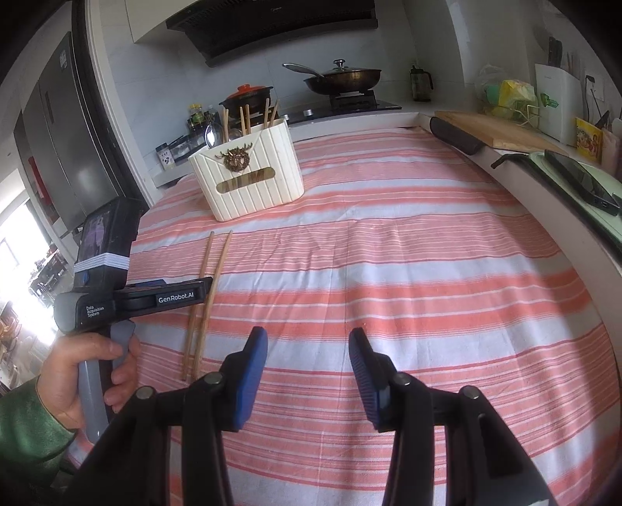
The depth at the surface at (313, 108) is 106.7 cm.
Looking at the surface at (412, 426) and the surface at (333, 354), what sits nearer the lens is the surface at (412, 426).
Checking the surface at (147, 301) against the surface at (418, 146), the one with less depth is the surface at (147, 301).
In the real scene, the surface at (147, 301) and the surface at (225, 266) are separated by 13.7 cm, point to point.
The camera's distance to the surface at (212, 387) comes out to 7.2 cm.
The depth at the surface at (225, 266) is 28.7 cm.
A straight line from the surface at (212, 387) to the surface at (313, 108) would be 134.3 cm long.
